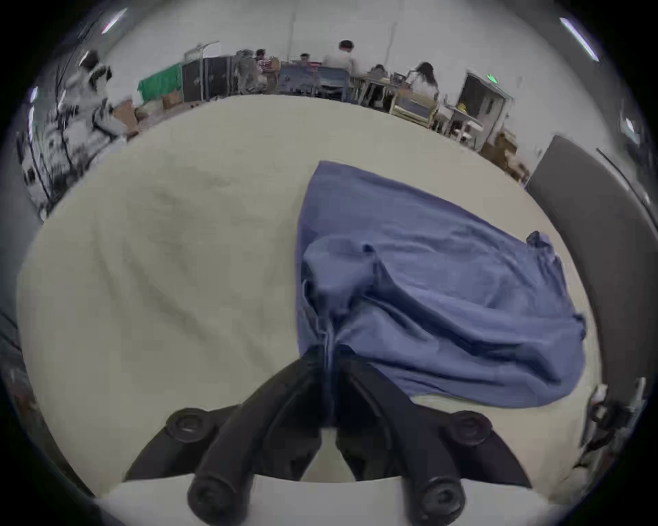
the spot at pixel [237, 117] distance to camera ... 51 cm.
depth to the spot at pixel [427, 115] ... 174 cm.
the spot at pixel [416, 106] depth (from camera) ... 171 cm.
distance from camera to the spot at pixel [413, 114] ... 184 cm.
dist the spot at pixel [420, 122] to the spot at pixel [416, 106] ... 24 cm.
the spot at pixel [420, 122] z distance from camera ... 190 cm.
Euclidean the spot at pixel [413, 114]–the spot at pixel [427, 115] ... 19 cm.
